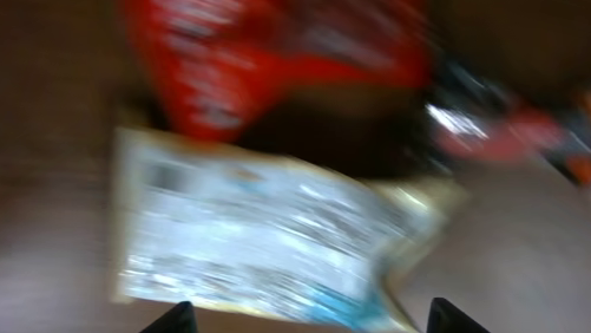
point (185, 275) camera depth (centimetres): 24
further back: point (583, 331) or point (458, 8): point (583, 331)
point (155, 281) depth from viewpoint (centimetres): 24
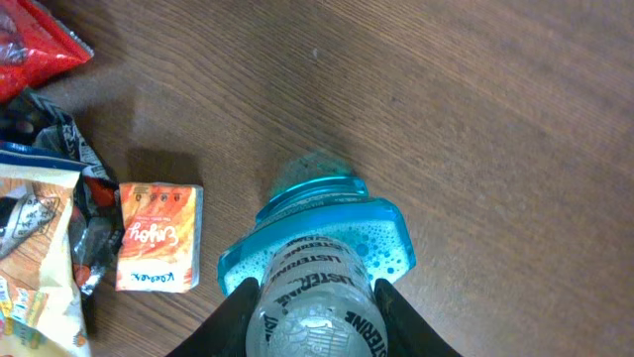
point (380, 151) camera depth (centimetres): 24
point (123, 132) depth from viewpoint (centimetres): 24
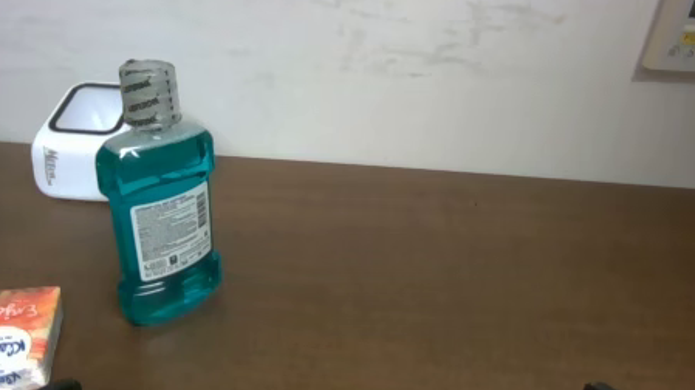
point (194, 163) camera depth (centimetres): 32
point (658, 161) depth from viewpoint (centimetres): 65
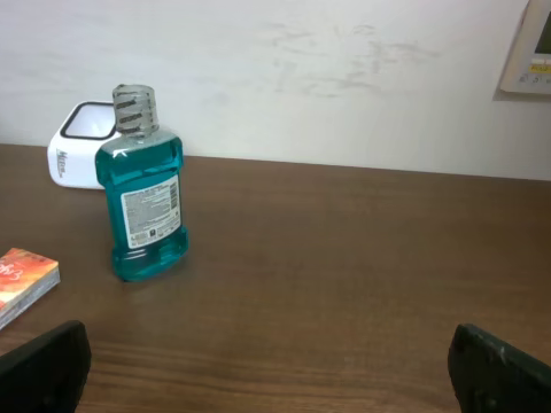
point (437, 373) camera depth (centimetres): 29
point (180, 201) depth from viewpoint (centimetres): 36
